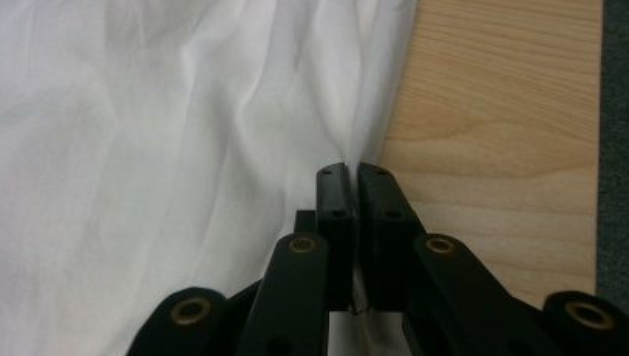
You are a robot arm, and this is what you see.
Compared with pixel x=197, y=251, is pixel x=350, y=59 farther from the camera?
Yes.
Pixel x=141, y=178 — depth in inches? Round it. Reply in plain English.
From the lens, pixel x=141, y=178 is about 4 inches away.
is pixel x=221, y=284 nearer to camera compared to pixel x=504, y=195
Yes.
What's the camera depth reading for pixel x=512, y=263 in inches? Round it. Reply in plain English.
The z-distance from the camera to pixel x=512, y=263 is 4 inches.
